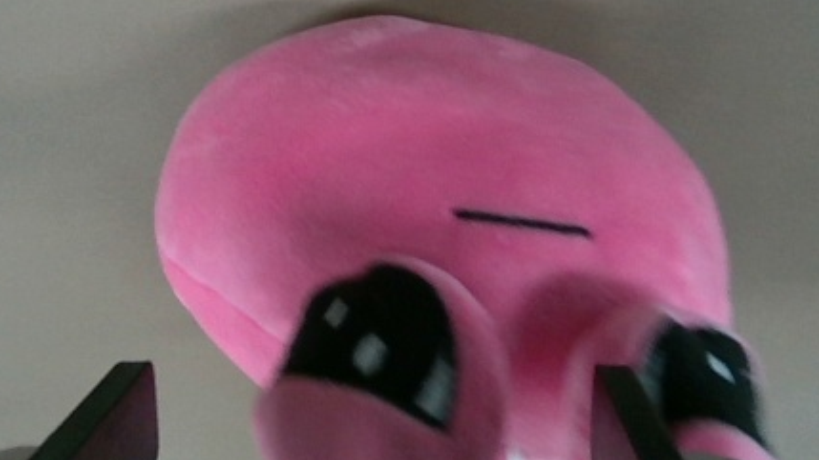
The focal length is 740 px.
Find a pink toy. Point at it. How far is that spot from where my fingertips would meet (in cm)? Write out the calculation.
Where the fingertips would meet: at (373, 408), depth ≈ 16.4 cm
Pink toy: at (420, 220), depth ≈ 18.1 cm
Ahead = object depth - fingertip depth = 18.1 - 16.4 = 1.7 cm
Right of the fingertips ≈ 1.0 cm
Down from the fingertips ≈ -4.0 cm
Straight-line distance = √(ahead² + right² + down²) = √(1.7² + 1.0² + (-4.0)²) = 4.5 cm
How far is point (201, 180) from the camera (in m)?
0.21
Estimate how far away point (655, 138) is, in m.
0.22
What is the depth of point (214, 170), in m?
0.21
